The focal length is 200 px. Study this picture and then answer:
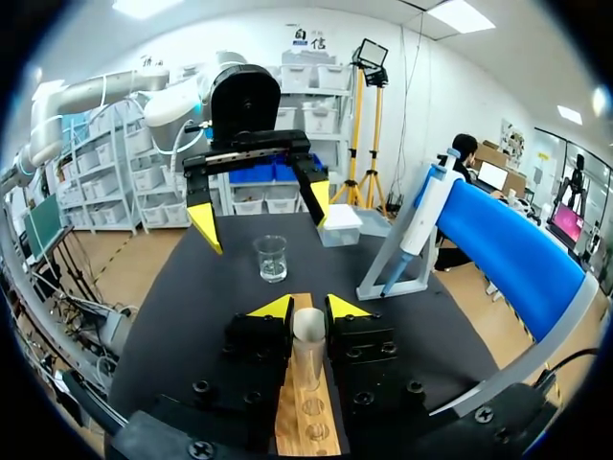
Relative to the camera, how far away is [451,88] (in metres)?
1.874

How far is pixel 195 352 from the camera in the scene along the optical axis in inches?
9.80

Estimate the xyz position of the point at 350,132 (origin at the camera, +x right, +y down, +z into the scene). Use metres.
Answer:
(0.349, -0.814, 1.639)

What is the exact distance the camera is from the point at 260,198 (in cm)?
210.9

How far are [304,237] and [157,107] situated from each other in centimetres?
48.1

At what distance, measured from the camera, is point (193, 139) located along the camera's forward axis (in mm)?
293

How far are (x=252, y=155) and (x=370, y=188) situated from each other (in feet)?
6.544

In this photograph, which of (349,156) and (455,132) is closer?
(349,156)

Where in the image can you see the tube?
(308, 350)

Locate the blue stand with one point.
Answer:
(517,249)

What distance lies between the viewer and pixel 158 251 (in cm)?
160.7

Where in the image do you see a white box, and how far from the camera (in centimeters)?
(340,225), 51.0 centimeters

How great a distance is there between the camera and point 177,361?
222 millimetres

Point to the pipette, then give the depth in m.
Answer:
(421, 225), 0.224 m

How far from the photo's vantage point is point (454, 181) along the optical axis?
0.202 meters

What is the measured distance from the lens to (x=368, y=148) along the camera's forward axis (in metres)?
2.220

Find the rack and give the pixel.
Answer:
[308,422]

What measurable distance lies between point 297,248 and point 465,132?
10.875 feet

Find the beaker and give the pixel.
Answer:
[270, 257]

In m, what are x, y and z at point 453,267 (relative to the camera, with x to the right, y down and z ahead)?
(1.359, 0.409, 1.544)

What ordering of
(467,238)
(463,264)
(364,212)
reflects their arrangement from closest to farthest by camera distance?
(467,238) → (364,212) → (463,264)

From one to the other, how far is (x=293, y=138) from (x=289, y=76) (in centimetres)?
168.1

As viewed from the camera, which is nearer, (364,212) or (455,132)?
(364,212)
